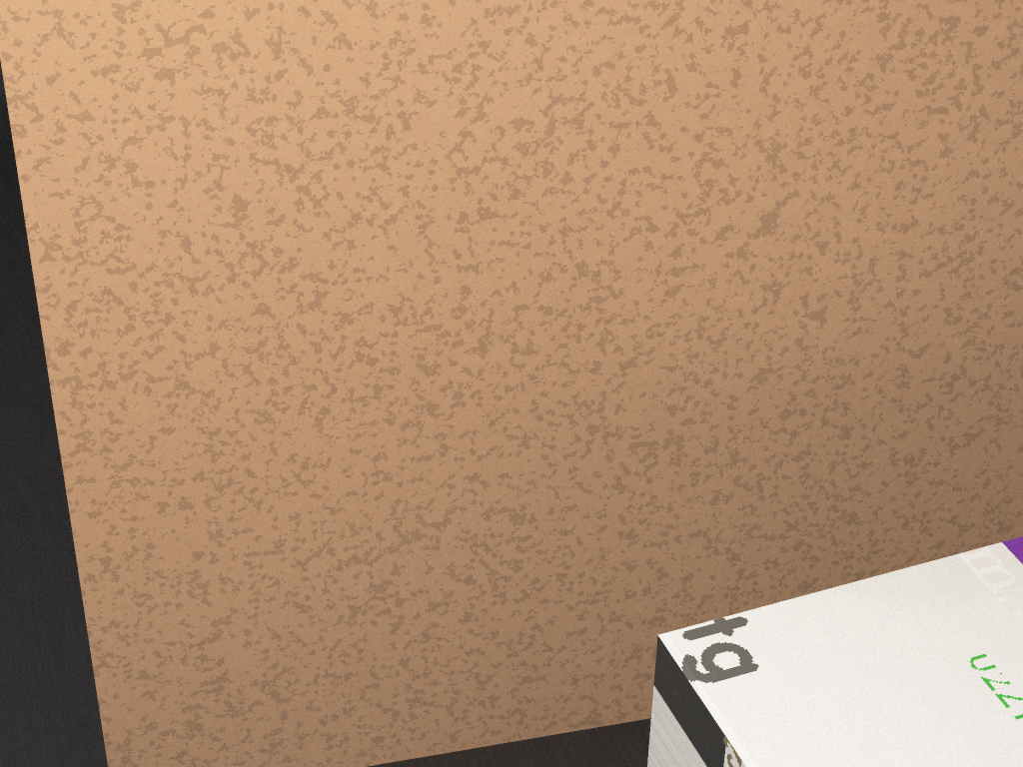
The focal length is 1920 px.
What distance is there between the surface at [806, 29] and the surface at [32, 321]? Give it in cm. Tell me briefly.
Answer: ~24.2cm
Range to the surface at [517, 191]? Give it in cm. Tell me briefly.
Answer: About 28.2cm from the camera.
Give me the direct distance from the surface at [445, 528] to the surface at [103, 716]. Give it in cm. Tell me briefly.
Answer: Close to 6.6cm.
is the surface at [32, 321] more distant from the lens than the surface at [103, 716]
Answer: yes
Distance of the surface at [1008, 133] from the lens? Give it in cm. Tell me briefly.
Answer: Looks like 29.7cm.
Which object has the greater depth, the surface at [445, 528] or the surface at [642, 30]? Answer in a sentence.
Answer: That would be the surface at [445, 528].
Measure how far the surface at [1008, 133] and the surface at [517, 191] are from each other. Give it in cm. Tell me briefly.
Answer: About 7.8cm.
What's the distance to the surface at [806, 29] from the camera position? Give it in cm. Tell me briefly.
Answer: 27.8cm or so.
